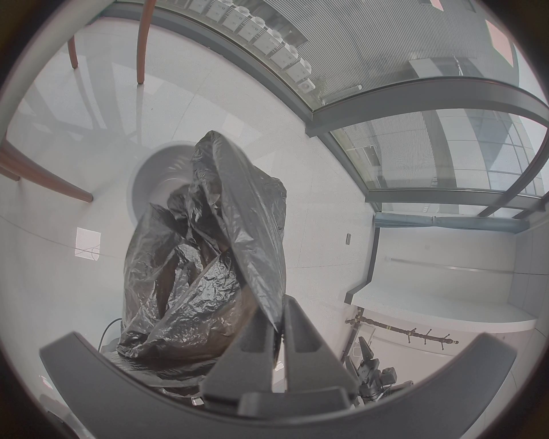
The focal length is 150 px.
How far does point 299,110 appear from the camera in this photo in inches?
30.85

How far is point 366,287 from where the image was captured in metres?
1.92

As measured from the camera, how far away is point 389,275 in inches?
83.37

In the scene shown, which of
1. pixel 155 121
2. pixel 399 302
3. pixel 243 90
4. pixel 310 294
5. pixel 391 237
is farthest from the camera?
pixel 391 237

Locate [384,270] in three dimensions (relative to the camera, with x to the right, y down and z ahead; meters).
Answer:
(1.953, 0.902, 2.204)

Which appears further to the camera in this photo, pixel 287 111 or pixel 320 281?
pixel 320 281

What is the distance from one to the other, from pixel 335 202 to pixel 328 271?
59.8 cm

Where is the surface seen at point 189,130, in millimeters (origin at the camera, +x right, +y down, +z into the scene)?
(-306, -321, 437)

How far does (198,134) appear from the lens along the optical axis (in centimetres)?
46.3

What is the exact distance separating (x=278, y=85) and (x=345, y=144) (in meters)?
0.73

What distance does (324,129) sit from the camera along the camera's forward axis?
0.81m

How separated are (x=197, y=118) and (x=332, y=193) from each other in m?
1.04

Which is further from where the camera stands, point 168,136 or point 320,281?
point 320,281

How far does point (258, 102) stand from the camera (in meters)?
0.62

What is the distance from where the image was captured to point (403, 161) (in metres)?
1.04

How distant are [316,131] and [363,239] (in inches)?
65.65

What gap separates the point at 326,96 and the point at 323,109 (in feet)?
0.30

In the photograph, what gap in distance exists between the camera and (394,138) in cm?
83.3

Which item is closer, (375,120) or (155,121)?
(155,121)

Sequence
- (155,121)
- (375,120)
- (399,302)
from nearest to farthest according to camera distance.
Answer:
(155,121) < (375,120) < (399,302)

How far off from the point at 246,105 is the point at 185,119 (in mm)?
305

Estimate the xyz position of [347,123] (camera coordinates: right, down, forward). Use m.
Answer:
(0.416, -0.556, 0.704)

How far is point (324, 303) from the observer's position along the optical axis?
3.980 ft
